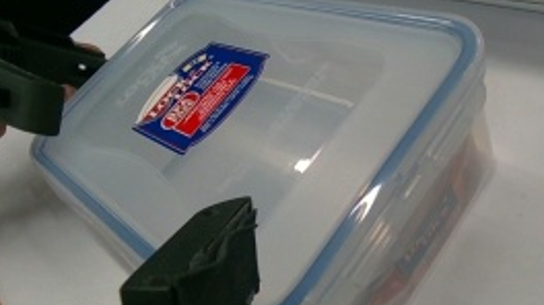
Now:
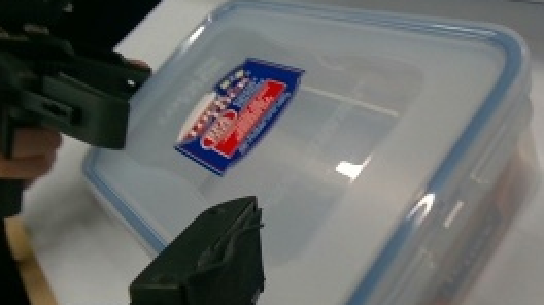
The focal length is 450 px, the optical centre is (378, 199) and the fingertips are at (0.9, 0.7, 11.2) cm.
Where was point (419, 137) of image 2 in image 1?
[379, 116]
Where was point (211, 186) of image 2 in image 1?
[173, 166]
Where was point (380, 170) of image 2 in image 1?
[336, 153]
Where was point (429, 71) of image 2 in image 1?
[390, 56]
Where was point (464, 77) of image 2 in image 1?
[422, 62]
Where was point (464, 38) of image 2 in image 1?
[424, 27]
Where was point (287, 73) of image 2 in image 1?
[250, 56]
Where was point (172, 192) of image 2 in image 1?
[130, 173]
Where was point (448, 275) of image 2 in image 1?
[405, 251]
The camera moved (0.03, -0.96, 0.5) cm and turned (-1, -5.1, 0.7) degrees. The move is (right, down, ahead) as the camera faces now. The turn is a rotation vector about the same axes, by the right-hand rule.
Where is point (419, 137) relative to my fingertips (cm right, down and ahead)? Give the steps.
Match in image 1: (379, 116)
Lens distortion: small
Without the rotation = (379, 116) rotated by (1, 5.1, -0.7) degrees = (418, 107)
Shift in y = 107 - 137 = -30 px
Pixels from centre = 107 - 199 = -92 px
Depth = (focal length × move down - pixels from centre × move ahead) / shift = (450 × (-0.96) - (-92) × 0.5) / (-30) = (-432 - (-46)) / (-30) = -386 / (-30) = 12.9 cm
Right of the camera = (x - centre x) × depth / focal length = (419 - 378) × 12.9 / 450 = 1.2 cm
Down from the camera = (y - centre y) × depth / focal length = (137 - 199) × 12.9 / 450 = -1.8 cm
Offset = (right, down, depth) - fingertips = (1.2, -1.8, 12.9) - (0.9, 0.7, 11.2) = (0.3, -2.5, 1.7) cm
Between the fingers? no
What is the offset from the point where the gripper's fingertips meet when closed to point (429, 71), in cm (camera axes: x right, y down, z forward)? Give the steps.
Match in image 1: (390, 56)
Lens distortion: small
Without the rotation = (390, 56) rotated by (1, 5.1, -0.7) degrees = (429, 46)
Shift in y = 46 - 71 = -25 px
Pixels from centre = 46 - 199 = -153 px
Depth = (focal length × move down - pixels from centre × move ahead) / shift = (450 × (-0.96) - (-153) × 0.5) / (-25) = (-432 - (-76.5)) / (-25) = -355.5 / (-25) = 14.2 cm
Right of the camera = (x - centre x) × depth / focal length = (429 - 378) × 14.2 / 450 = 1.6 cm
Down from the camera = (y - centre y) × depth / focal length = (71 - 199) × 14.2 / 450 = -4.0 cm
Offset = (right, down, depth) - fingertips = (1.6, -4.0, 14.2) - (0.9, 0.7, 11.2) = (0.7, -4.7, 3.0) cm
Between the fingers? no
